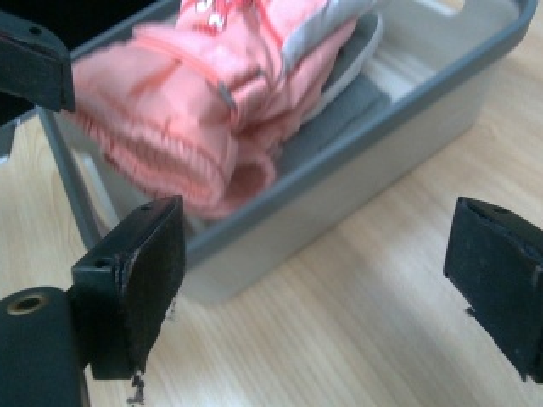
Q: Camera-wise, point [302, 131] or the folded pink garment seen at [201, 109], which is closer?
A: The folded pink garment seen at [201, 109].
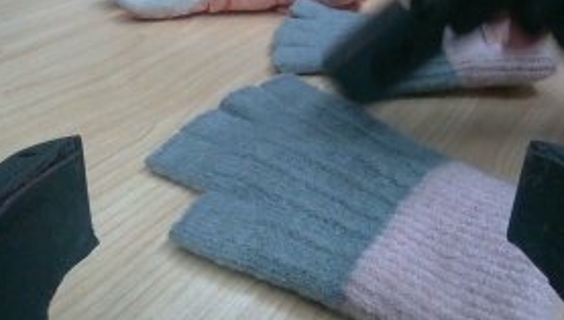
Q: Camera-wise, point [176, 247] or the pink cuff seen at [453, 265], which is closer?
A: The pink cuff seen at [453, 265].
